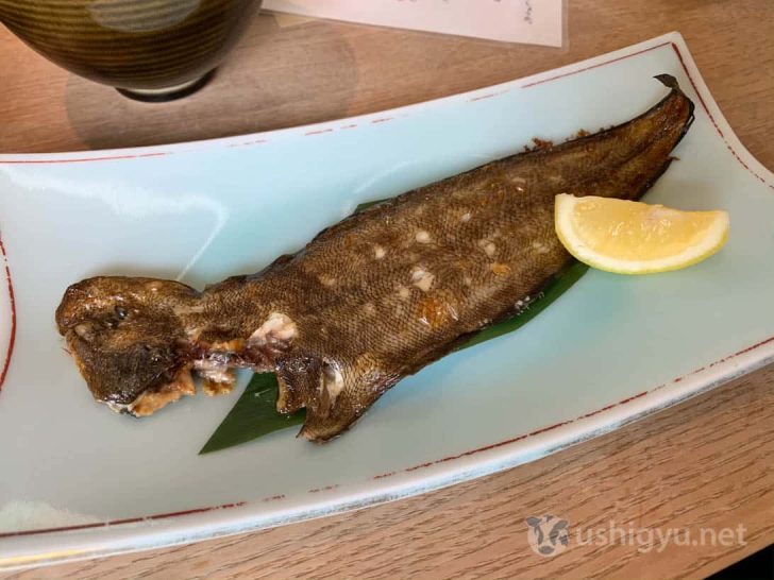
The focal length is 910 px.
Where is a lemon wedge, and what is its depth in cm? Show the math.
Location: (637, 234)
Edge pixels: (556, 227), (724, 242)
Span in the image = sqrt((724 - 556)**2 + (242 - 227)**2) = 169 px
Physical span ~ 6.2 cm
Depth = focal length * physical span / span in the image = 910 * 6.2 / 169 = 33.4 cm
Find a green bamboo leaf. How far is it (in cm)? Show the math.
Location: (266, 385)
Edge pixels: (199, 451), (588, 267)
Span in the image = sqrt((588 - 199)**2 + (451 - 267)**2) = 430 px
Physical span ~ 15.0 cm
Depth = focal length * physical span / span in the image = 910 * 15.0 / 430 = 31.7 cm
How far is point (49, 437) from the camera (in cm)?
30.7
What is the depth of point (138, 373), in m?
0.304
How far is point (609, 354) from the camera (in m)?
0.326
